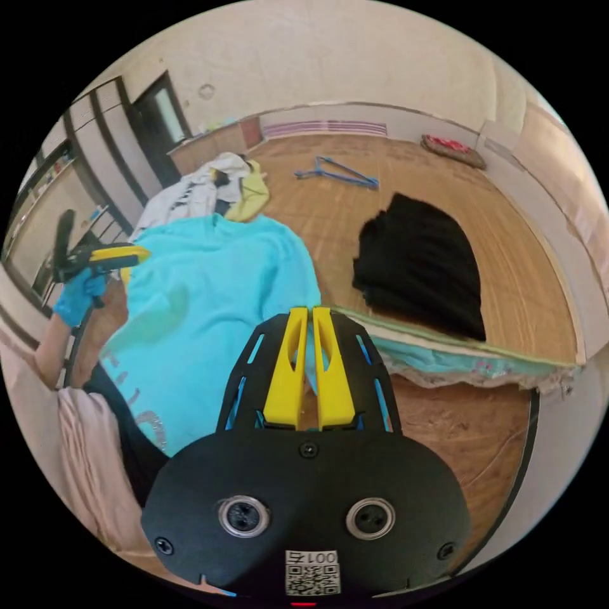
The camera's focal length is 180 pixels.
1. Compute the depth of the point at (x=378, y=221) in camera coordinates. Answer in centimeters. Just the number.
33.0
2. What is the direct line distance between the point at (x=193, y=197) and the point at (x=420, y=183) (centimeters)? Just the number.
100.8
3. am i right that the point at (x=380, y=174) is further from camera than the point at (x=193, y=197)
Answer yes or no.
Yes
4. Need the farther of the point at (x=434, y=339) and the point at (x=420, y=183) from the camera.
point at (x=420, y=183)
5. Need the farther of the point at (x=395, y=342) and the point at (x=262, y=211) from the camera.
point at (x=262, y=211)
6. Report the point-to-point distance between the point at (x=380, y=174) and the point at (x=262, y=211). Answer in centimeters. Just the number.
59.1
